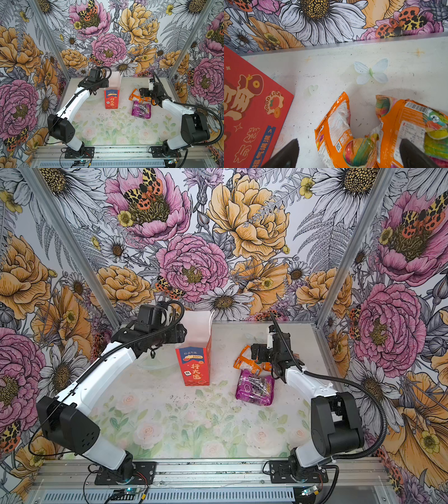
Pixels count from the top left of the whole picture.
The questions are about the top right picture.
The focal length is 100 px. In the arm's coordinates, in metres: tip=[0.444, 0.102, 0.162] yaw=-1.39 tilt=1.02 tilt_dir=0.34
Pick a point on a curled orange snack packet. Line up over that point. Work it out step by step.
Curled orange snack packet: pixel (337, 132)
Going straight down, the gripper lands at: (360, 147)
Offset right in the image: about -0.042 m
Offset up in the image: about 0.023 m
Image right, in the arm's axes = (cos(yaw), sin(yaw)) = (cos(-1.39), sin(-1.39)) = (0.180, -0.984)
Image up, in the arm's axes = (-sin(yaw), cos(yaw)) = (0.984, 0.180)
Move = offset right * image right + offset up * image up = -0.042 * (0.180, -0.984) + 0.023 * (0.984, 0.180) = (0.015, 0.045) m
Target = tip + move = (0.444, 0.102) + (0.015, 0.045) = (0.459, 0.147) m
Distance to move = sqrt(0.015^2 + 0.045^2) = 0.047 m
Lined up before the move (within 0.02 m)? 0.047 >= 0.02, so no
